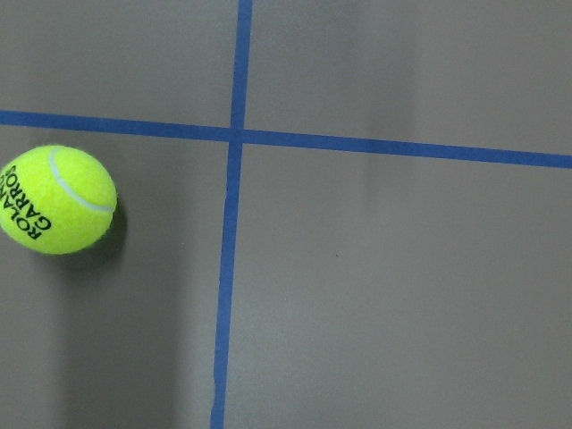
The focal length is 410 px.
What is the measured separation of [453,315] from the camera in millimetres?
324

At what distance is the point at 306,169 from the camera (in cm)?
30.8

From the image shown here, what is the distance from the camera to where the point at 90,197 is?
0.818ft

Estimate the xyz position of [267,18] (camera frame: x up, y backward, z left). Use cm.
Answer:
(14.1, -29.8, 1.3)

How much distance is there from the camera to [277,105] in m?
0.303

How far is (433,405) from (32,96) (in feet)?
1.250

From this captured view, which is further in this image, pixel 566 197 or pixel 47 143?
pixel 566 197

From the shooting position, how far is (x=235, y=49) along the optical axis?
299 mm

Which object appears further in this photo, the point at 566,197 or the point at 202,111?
the point at 566,197

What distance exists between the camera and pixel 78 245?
255mm

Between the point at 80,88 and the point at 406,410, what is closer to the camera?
the point at 80,88

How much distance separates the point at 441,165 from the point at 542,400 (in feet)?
0.689

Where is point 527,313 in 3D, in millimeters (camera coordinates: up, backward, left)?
(-80, -328, -193)

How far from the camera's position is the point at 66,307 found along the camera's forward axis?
0.303 m

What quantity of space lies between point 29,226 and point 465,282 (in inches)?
11.96

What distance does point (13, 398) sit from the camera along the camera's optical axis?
30.4cm

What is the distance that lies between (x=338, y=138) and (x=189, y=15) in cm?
13.9

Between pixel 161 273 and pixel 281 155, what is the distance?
0.409ft

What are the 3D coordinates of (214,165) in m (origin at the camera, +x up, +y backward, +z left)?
(0.035, -0.303, 0.053)

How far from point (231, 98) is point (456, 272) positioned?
217 mm

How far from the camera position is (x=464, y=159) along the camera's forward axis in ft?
1.038
